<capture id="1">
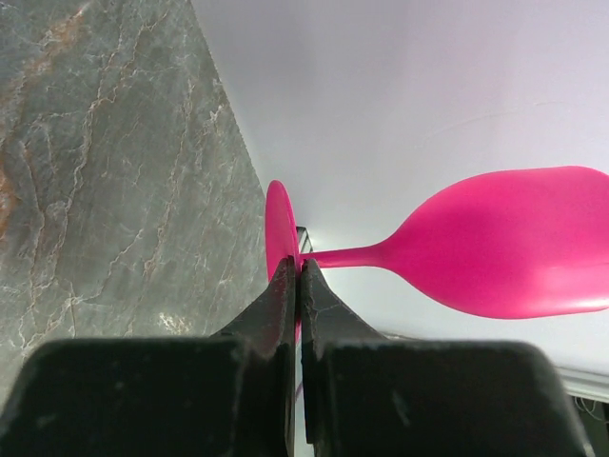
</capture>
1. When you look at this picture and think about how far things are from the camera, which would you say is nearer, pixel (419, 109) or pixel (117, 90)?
Pixel (117, 90)
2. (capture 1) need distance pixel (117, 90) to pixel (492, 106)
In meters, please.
0.269 metres
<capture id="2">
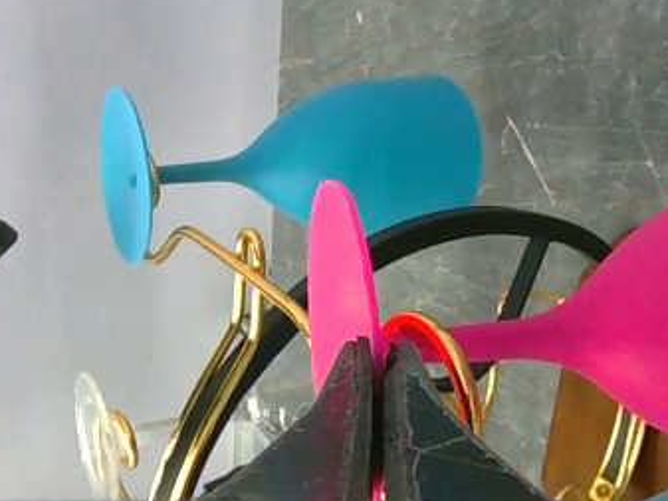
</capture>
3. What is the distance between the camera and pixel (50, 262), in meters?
0.813 metres
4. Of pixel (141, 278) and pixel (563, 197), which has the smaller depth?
Pixel (563, 197)
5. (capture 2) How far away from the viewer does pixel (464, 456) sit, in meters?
0.088 metres
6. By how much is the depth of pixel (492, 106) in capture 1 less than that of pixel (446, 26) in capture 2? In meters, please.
0.251 metres
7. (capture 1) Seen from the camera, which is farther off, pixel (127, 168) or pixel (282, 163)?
Pixel (282, 163)
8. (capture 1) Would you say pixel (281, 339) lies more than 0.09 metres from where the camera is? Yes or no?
No
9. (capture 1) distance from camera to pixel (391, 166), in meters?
0.372 metres
